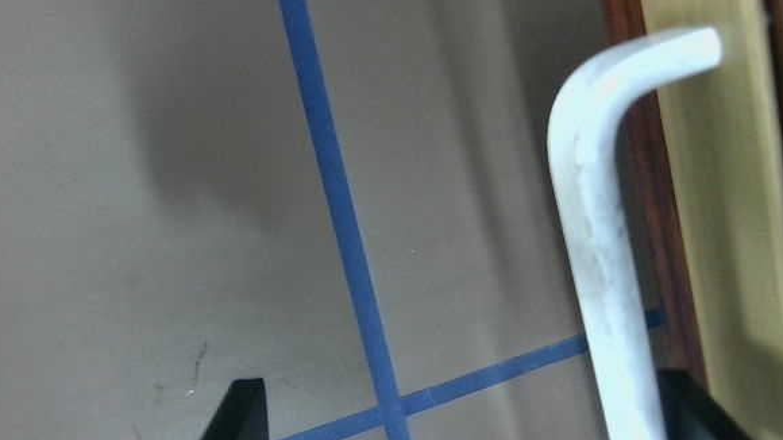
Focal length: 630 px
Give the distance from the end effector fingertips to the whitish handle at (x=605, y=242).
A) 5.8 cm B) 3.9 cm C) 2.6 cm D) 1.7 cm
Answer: A) 5.8 cm
